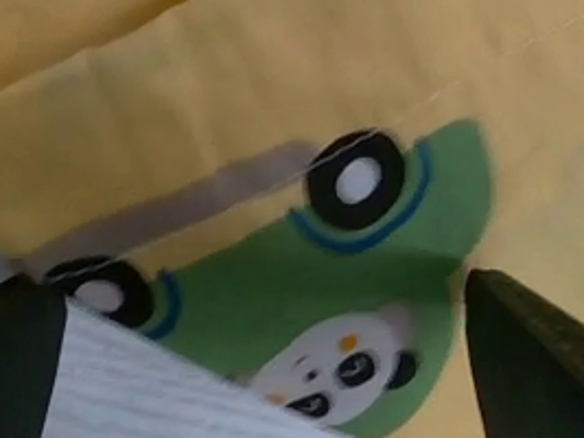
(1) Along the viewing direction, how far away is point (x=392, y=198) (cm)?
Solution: 14.5 centimeters
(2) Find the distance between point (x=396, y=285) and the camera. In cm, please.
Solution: 15.3 centimeters
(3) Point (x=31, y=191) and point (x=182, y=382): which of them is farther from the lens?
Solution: point (x=182, y=382)
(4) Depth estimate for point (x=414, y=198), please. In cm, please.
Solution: 14.7 centimeters
